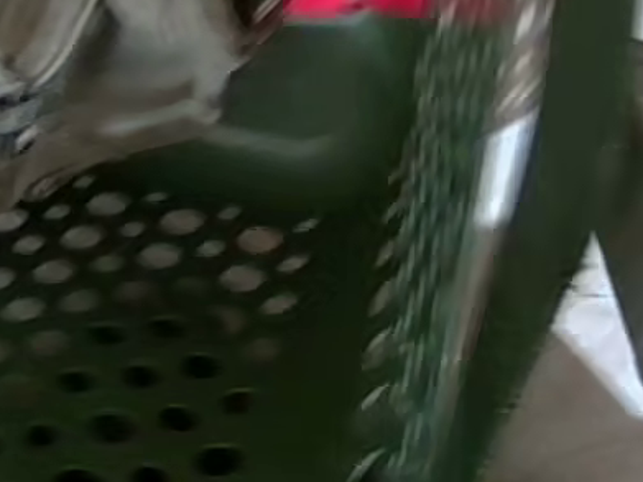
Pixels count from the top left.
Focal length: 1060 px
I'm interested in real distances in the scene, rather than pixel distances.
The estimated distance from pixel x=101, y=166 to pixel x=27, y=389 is 17 cm.
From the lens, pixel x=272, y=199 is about 53 cm away.
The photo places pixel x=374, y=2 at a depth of 46 cm.
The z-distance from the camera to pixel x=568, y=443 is 60 cm.
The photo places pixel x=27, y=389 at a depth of 39 cm.
